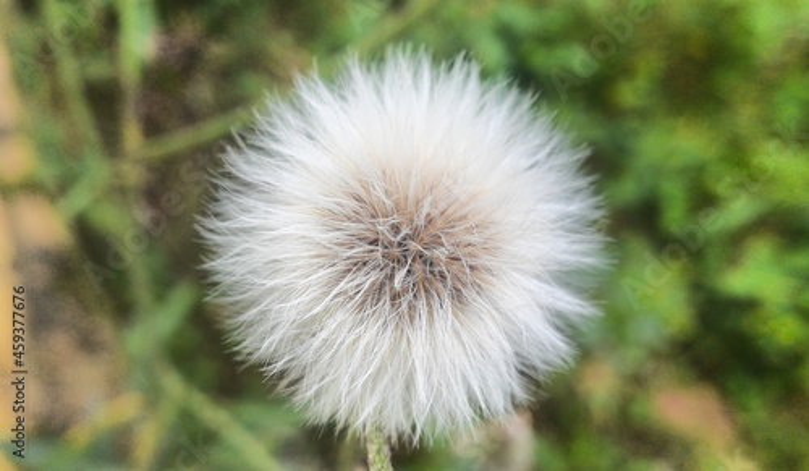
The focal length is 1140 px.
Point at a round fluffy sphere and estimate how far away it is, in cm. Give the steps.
Pixel: (402, 245)
Edge pixels: (201, 229), (599, 261)
Span in the image = sqrt((599 - 201)^2 + (261 - 229)^2) = 399 px
Actual span ≈ 3.0 cm
Depth = focal length * actual span / span in the image = 1140 * 3.0 / 399 = 8.6 cm
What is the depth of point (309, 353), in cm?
8.3
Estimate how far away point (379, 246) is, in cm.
8.5
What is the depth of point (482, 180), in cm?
8.6
